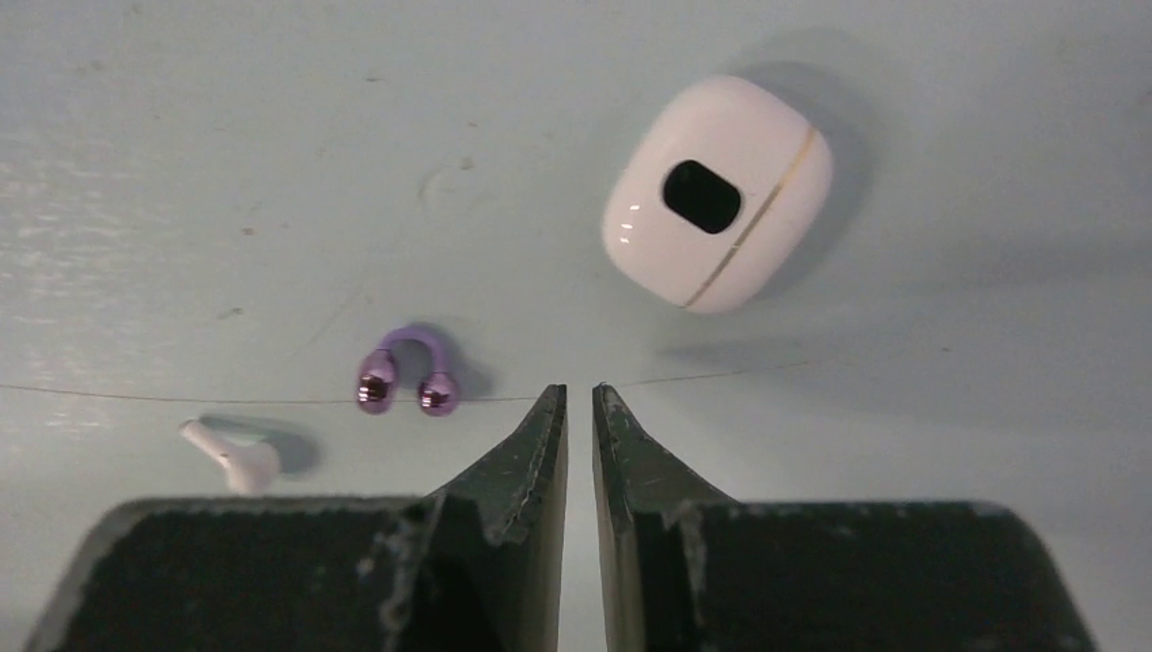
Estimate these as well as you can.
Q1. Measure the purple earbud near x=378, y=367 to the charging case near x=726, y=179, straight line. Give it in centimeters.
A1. 10.5

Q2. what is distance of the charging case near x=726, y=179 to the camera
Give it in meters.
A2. 0.130

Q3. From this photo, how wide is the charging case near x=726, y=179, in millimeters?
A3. 44

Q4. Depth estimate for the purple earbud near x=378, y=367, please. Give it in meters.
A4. 0.163

